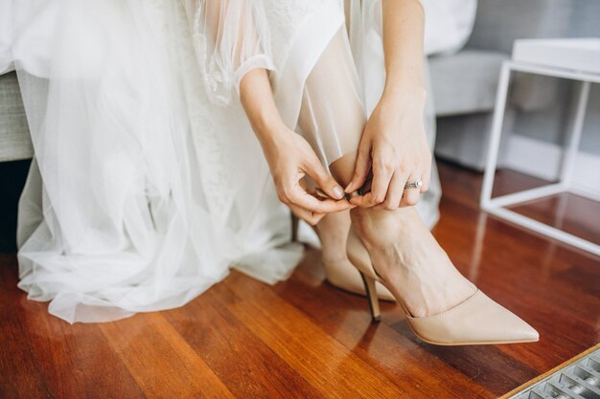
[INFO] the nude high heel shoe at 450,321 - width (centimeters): 8.0
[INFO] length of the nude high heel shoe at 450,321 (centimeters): 24.0
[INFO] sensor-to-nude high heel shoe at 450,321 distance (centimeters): 90.8
